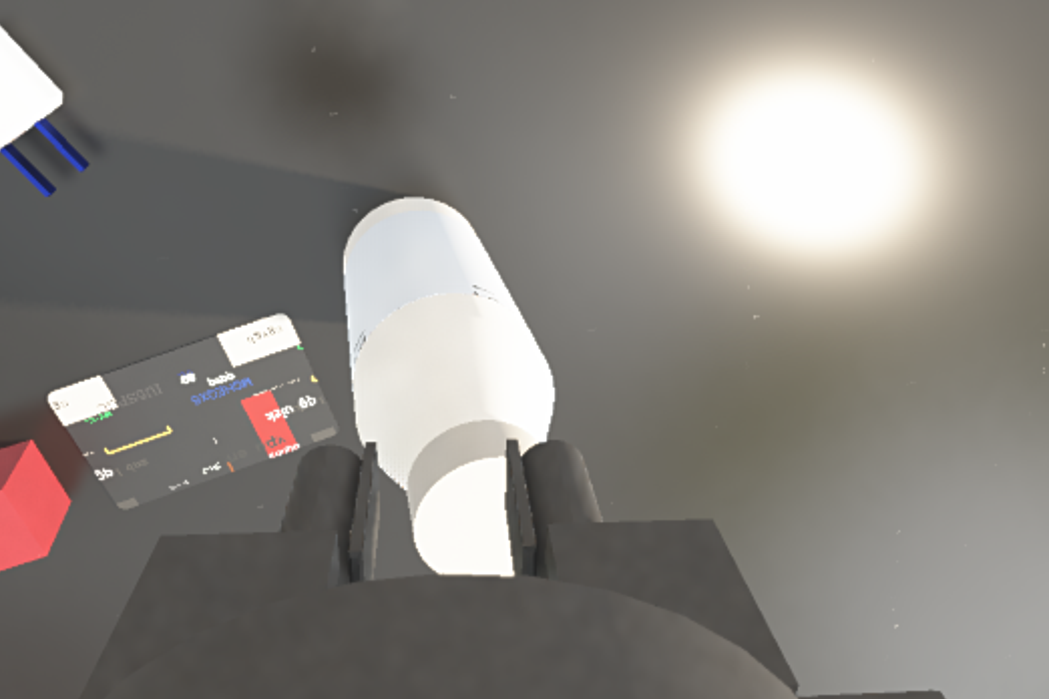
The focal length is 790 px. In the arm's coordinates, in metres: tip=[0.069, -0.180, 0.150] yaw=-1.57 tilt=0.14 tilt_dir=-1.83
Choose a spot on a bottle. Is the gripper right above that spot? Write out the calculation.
Bottle: pixel (441, 376)
Where the gripper would land: (375, 192)
Error right in the picture ≈ 0.007 m
Error up in the picture ≈ -0.009 m
Picture right, in the arm's axes = (cos(yaw), sin(yaw)) = (cos(-1.57), sin(-1.57)) = (0.001, -1.000)
Picture up, in the arm's axes = (-sin(yaw), cos(yaw)) = (1.000, 0.001)
Move = error right × picture right + error up × picture up = 0.007 × (0.001, -1.000) + (-0.009) × (1.000, 0.001) = (-0.009, -0.007) m
Goal = tip + move = (0.069, -0.180) + (-0.009, -0.007) = (0.060, -0.187) m
Distance to move = √((-0.009)² + (-0.007)²) = 0.011 m
Lined up (within 0.02 m)? 0.011 < 0.02, so yes
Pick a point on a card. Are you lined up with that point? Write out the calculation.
Card: pixel (197, 410)
Where the gripper would land: (375, 192)
Error right in the picture ≈ -0.066 m
Error up in the picture ≈ -0.077 m
Picture right, in the arm's axes = (cos(yaw), sin(yaw)) = (cos(-1.57), sin(-1.57)) = (0.001, -1.000)
Picture up, in the arm's axes = (-sin(yaw), cos(yaw)) = (1.000, 0.001)
Move = error right × picture right + error up × picture up = -0.066 × (0.001, -1.000) + (-0.077) × (1.000, 0.001) = (-0.077, 0.066) m
Goal = tip + move = (0.069, -0.180) + (-0.077, 0.066) = (-0.008, -0.114) m
Distance to move = √((-0.077)² + 0.066²) = 0.101 m
Lined up (within 0.02 m)? 0.101 ≥ 0.02, so no
